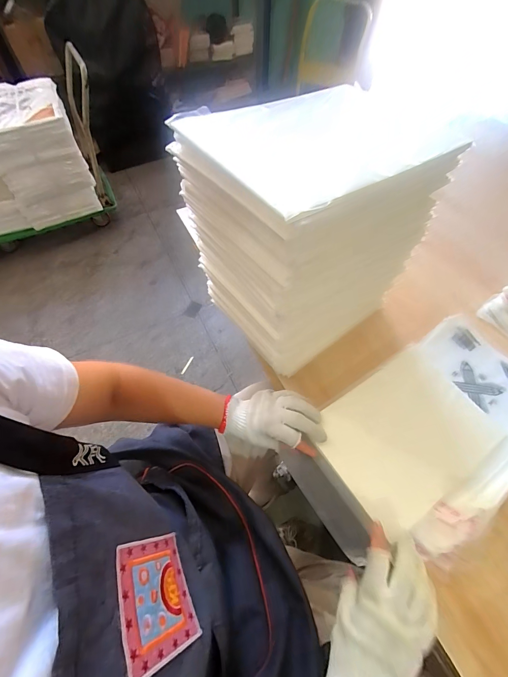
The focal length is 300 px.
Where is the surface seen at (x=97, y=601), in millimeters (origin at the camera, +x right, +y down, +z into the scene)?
(-104, 176, 204)

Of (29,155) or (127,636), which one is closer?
(127,636)

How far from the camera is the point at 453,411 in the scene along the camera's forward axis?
49.1 centimetres

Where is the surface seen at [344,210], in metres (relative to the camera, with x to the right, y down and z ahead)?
(0.078, -0.110, 0.262)

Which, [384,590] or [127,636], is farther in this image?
[384,590]

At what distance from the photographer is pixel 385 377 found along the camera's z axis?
1.689ft

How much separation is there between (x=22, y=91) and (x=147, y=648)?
2.02 metres

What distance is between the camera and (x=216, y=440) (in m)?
0.55

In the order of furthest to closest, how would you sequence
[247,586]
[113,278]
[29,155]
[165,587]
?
[113,278] → [29,155] → [247,586] → [165,587]

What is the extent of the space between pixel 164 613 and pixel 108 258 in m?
1.96

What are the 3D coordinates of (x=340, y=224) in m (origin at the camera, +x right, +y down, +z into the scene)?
(0.077, -0.102, 0.271)

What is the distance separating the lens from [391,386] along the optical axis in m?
0.51

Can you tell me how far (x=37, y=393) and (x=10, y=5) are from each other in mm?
2223

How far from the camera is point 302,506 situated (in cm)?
93.8

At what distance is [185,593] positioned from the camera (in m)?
0.27

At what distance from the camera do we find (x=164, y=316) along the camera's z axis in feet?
5.48

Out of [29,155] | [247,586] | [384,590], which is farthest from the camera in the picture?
[29,155]

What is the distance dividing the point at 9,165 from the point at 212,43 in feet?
5.09

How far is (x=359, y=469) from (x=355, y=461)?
0.01m

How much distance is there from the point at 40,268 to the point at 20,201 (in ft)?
1.25

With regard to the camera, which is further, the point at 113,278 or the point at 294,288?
the point at 113,278

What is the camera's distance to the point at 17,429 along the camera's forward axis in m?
0.21

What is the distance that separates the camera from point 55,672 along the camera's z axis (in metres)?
0.16
